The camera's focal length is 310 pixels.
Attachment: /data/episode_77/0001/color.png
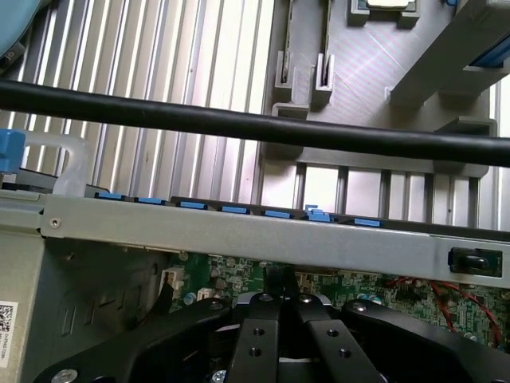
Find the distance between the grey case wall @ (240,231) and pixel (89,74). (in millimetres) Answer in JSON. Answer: {"result_mm": 293}
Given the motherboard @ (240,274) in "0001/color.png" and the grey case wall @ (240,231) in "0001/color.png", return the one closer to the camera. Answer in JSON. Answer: {"result": "grey case wall"}
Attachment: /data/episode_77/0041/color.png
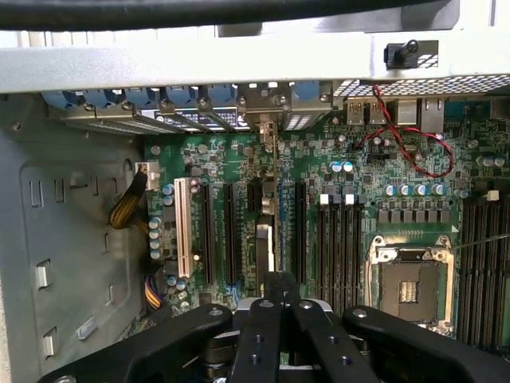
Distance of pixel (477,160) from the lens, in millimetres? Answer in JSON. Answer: {"result_mm": 262}
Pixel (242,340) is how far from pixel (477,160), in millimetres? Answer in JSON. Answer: {"result_mm": 270}
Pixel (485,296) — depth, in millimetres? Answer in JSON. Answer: {"result_mm": 272}
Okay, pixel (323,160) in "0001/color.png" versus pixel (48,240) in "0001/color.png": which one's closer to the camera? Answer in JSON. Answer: {"result": "pixel (48,240) in \"0001/color.png\""}
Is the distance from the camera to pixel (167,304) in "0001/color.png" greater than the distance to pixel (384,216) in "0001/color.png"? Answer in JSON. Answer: {"result": false}
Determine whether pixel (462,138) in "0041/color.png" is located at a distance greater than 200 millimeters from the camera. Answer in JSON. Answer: {"result": true}
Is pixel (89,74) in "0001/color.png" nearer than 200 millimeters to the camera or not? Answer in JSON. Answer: {"result": false}
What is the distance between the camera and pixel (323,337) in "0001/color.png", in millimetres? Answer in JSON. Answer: {"result_mm": 84}
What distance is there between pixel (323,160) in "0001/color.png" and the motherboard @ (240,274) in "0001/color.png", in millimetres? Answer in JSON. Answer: {"result_mm": 129}
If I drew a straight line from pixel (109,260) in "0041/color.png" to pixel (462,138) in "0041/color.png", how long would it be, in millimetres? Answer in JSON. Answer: {"result_mm": 300}
